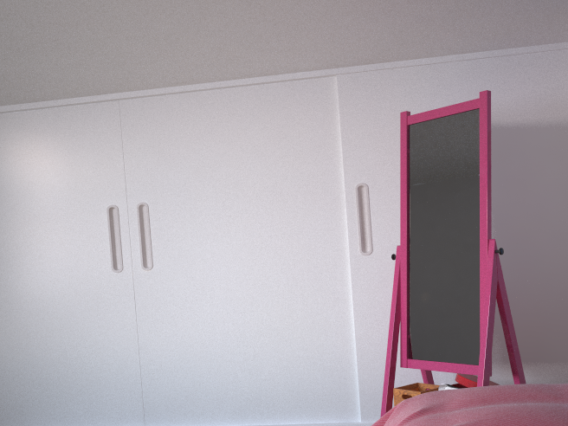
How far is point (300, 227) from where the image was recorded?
379 centimetres

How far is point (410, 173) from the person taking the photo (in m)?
3.39

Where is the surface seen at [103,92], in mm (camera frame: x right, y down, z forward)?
(-907, -604, 3974)

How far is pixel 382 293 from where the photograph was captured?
3670 mm

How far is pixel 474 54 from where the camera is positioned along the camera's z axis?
3.60 m

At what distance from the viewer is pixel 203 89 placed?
389cm

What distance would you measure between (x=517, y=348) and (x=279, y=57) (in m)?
1.70

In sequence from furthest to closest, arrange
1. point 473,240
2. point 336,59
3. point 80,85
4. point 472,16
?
1. point 80,85
2. point 336,59
3. point 472,16
4. point 473,240

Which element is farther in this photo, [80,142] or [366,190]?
[80,142]

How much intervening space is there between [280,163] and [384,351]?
1057 millimetres

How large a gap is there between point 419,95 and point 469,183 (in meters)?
0.71

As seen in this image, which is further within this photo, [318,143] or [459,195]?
[318,143]

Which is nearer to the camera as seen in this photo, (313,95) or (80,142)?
(313,95)

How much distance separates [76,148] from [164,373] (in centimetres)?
125

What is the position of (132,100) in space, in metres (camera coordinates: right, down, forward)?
(-0.77, -0.57, 4.00)

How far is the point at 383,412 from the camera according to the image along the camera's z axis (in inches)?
129

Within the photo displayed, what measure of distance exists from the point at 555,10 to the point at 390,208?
112 cm

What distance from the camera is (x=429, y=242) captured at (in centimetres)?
327

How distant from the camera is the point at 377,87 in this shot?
3710mm

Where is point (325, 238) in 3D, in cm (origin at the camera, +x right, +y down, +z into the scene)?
(20, 13, 376)

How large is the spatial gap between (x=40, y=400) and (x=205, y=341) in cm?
98

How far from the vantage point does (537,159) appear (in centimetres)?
354

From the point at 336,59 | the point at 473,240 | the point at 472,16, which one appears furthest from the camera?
the point at 336,59
